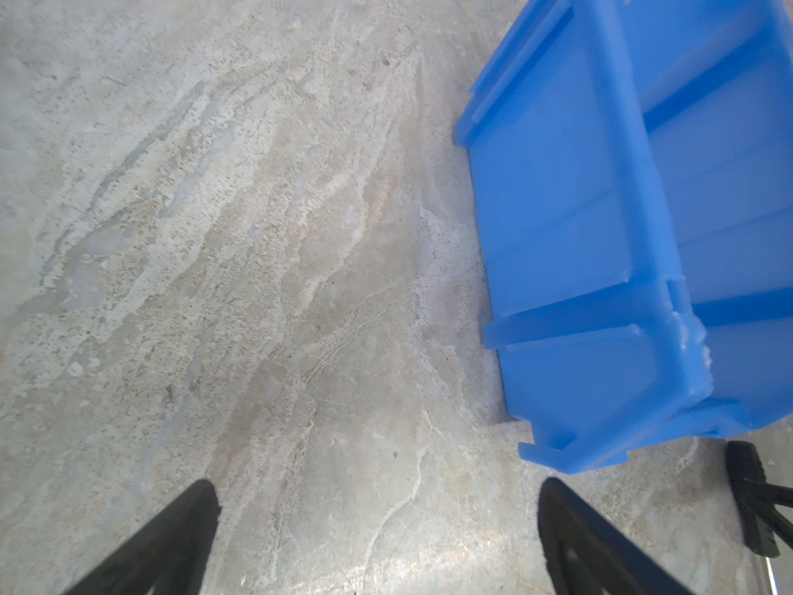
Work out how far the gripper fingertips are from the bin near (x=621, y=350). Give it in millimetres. 106 millimetres.
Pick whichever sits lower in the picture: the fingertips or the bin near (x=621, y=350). The fingertips.
